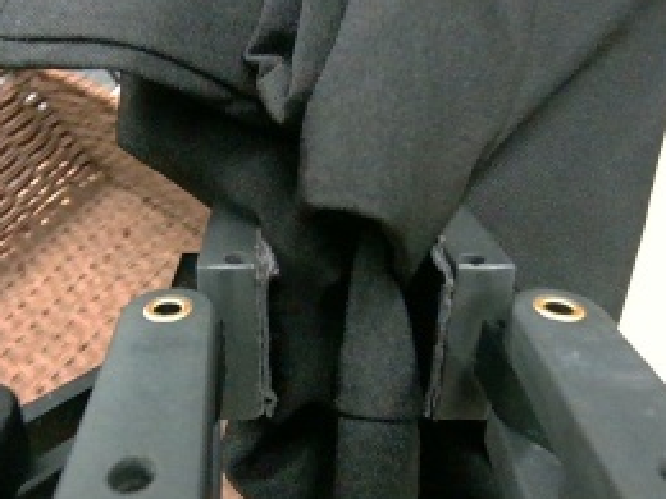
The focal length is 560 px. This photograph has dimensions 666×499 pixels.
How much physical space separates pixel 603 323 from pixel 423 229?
28mm

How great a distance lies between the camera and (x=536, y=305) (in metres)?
0.082

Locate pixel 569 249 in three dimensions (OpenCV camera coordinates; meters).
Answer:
(0.054, 0.000, 0.131)

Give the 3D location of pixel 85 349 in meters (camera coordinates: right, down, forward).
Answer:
(-0.162, 0.065, 0.353)

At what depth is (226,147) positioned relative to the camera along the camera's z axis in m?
0.102

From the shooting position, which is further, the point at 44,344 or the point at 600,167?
the point at 44,344

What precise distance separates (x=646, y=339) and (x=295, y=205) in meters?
0.270

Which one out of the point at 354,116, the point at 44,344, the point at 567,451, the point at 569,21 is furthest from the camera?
the point at 44,344

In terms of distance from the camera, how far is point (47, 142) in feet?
1.359

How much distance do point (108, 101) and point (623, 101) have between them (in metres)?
0.314

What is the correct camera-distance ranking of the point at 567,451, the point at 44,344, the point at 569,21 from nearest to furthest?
the point at 567,451, the point at 569,21, the point at 44,344

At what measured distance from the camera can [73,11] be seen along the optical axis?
0.093 metres

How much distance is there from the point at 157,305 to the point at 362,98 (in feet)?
0.140

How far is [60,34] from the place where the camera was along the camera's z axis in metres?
0.092

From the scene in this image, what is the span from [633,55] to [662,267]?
0.232 m

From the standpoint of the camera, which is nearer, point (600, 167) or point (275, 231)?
point (275, 231)

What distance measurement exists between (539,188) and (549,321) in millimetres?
54

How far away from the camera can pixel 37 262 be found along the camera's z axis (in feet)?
1.339

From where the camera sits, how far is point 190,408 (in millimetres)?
59

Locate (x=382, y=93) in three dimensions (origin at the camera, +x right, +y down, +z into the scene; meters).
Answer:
(0.007, -0.023, 0.083)

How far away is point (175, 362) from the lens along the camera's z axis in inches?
2.62

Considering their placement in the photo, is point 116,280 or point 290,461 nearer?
point 290,461

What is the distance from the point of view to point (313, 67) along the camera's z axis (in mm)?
87
